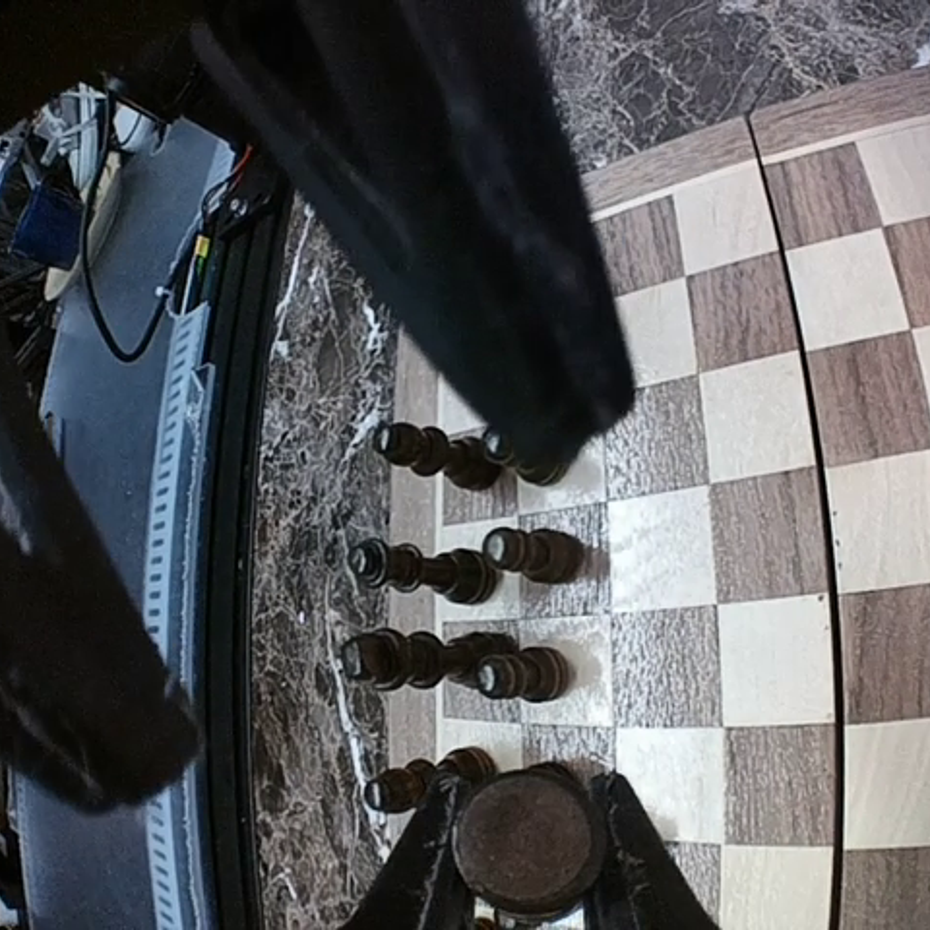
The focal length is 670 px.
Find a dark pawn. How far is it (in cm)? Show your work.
Position in the image: (547, 557)
Edge pixels: (532, 579), (534, 531)
Size in pixels = sqrt((534 - 532)^2 + (579 - 531)^2) = 48 px
Actual size ≈ 1.3 cm
Distance from the camera = focal length * actual size / size in pixels = 670 * 1.3 / 48 = 18.1 cm
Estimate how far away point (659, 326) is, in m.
0.183
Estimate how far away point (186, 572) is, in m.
0.340
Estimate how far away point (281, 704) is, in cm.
27.8
